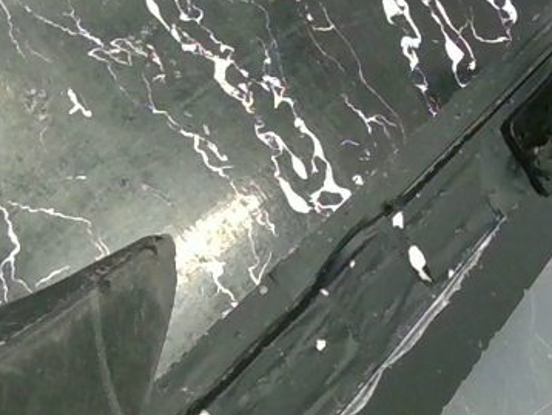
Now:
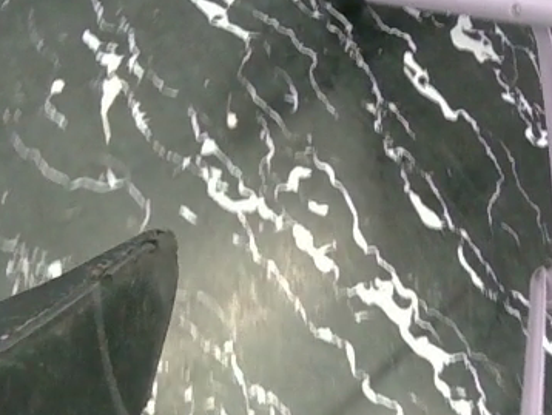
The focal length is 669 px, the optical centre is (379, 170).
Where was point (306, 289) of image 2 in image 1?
out of view
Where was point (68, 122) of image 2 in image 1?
out of view
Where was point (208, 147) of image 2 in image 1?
out of view
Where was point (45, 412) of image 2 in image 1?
on the gripper
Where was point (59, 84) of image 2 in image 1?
out of view
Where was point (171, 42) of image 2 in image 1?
out of view
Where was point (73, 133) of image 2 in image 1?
out of view
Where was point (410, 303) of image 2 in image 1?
out of view
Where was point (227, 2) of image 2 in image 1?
out of view
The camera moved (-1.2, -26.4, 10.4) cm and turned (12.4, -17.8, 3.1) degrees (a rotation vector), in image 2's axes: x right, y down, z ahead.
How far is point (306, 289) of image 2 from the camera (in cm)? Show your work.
Match in image 1: out of view, so can't triangulate
Depth by eye ≈ 34.9 cm
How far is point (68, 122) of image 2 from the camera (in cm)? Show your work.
Match in image 1: out of view, so can't triangulate
Depth by eye ≈ 34.0 cm
